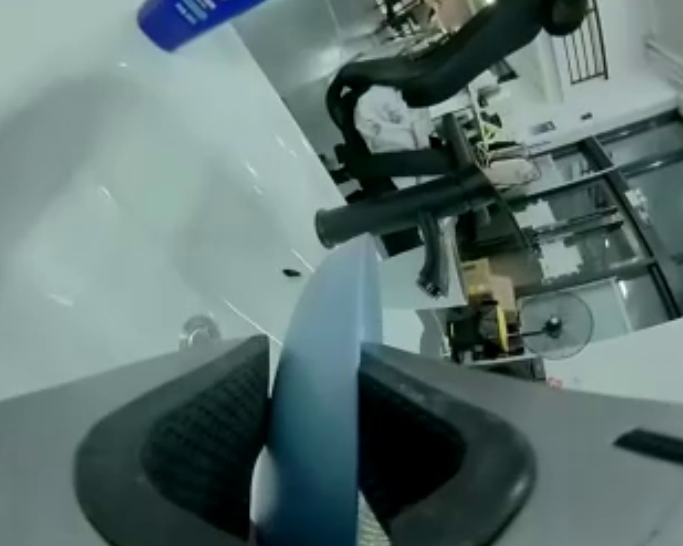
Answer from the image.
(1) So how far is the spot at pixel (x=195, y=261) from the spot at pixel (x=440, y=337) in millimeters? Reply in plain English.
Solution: Going straight from the spot at pixel (x=195, y=261) to the spot at pixel (x=440, y=337) covers 3042 millimetres.
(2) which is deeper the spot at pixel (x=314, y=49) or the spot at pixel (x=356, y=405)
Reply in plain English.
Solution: Of the spot at pixel (x=314, y=49) and the spot at pixel (x=356, y=405), the one with the larger depth is the spot at pixel (x=314, y=49).
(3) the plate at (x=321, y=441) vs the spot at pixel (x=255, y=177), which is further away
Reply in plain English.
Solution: Of the two, the plate at (x=321, y=441) and the spot at pixel (x=255, y=177), the farther is the spot at pixel (x=255, y=177).
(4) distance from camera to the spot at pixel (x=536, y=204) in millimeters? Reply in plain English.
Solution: The spot at pixel (x=536, y=204) sits 4490 millimetres from the camera.
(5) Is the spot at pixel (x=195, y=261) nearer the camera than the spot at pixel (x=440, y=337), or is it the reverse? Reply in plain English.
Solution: Between the spot at pixel (x=440, y=337) and the spot at pixel (x=195, y=261), the nearer to the camera turns out to be the spot at pixel (x=195, y=261).
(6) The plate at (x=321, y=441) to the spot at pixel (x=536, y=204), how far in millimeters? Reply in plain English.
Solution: The actual distance between the plate at (x=321, y=441) and the spot at pixel (x=536, y=204) is close to 5283 millimetres.
